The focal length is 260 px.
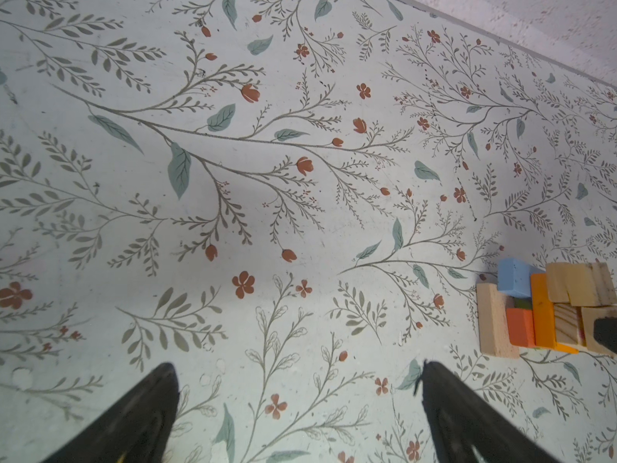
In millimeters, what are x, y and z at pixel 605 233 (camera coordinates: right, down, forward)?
(389, 3, 349)

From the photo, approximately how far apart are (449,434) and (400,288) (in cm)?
15.8

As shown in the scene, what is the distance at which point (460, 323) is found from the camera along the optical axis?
0.242 m

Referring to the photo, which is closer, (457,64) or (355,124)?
(355,124)

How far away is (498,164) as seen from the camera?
12.20 inches

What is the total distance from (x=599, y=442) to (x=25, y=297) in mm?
492

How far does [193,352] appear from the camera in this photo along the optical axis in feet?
0.551

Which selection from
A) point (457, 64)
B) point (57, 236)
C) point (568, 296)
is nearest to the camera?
point (57, 236)

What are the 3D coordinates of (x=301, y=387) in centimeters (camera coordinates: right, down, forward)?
(-0.5, 10.4, 18.5)

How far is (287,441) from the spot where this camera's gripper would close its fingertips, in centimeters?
11.5

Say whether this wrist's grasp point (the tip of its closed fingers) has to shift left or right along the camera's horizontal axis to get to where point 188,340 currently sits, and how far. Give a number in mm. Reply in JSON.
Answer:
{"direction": "left", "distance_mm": 75}

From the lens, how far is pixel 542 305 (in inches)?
8.89

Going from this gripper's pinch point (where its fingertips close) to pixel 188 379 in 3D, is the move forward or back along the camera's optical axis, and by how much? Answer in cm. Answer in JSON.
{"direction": "forward", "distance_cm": 7.0}

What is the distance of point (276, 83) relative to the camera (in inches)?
9.21

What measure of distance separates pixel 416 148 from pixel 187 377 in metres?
0.275

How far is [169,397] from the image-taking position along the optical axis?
9.0 cm

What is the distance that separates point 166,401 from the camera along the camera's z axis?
3.49 inches

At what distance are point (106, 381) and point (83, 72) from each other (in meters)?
0.198

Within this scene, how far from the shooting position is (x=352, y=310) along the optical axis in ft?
0.688

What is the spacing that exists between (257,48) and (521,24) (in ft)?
1.419

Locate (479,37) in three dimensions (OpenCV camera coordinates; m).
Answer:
(0.233, -0.248, 0.357)

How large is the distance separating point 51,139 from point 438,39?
40.4 centimetres

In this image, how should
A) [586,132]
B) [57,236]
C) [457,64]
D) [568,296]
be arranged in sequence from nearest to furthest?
[57,236] → [568,296] → [457,64] → [586,132]

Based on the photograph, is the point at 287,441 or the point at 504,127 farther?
the point at 504,127

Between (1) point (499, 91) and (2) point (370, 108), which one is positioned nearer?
(2) point (370, 108)

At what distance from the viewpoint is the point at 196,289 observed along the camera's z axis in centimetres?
17.7

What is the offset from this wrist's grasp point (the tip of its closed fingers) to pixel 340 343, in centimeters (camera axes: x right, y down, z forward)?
(2.7, 3.0, 10.7)
